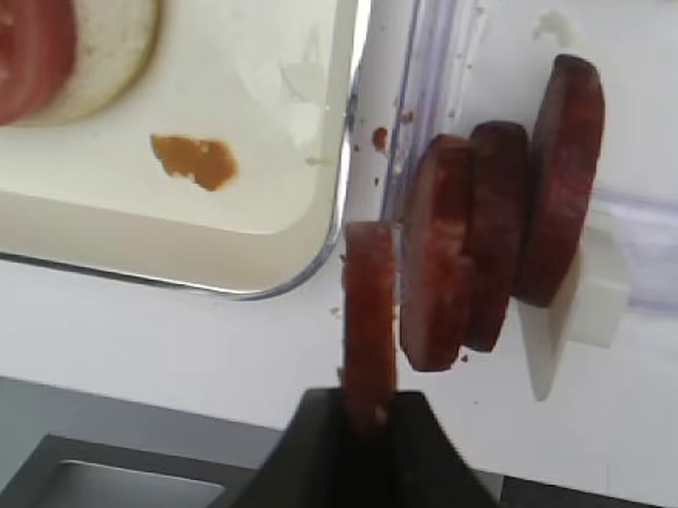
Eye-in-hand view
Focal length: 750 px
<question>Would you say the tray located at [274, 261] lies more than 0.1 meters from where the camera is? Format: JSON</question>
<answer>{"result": true}</answer>
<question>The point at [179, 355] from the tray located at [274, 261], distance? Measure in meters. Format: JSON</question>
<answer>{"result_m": 0.06}</answer>
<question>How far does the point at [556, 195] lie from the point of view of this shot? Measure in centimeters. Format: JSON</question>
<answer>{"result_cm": 16}</answer>
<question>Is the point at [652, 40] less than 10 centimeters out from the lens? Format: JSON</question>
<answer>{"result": false}</answer>
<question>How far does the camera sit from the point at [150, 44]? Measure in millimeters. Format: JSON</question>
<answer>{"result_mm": 206}</answer>
